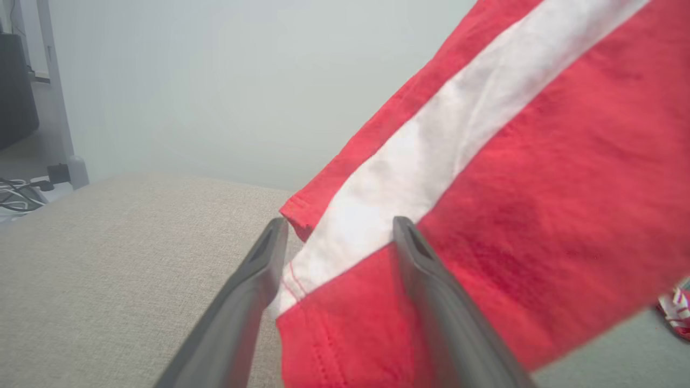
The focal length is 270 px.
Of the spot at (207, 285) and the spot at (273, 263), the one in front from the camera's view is the spot at (273, 263).
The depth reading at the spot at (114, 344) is eighteen centimetres.
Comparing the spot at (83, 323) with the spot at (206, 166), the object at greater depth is the spot at (206, 166).
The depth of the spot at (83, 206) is thirty-one centimetres.
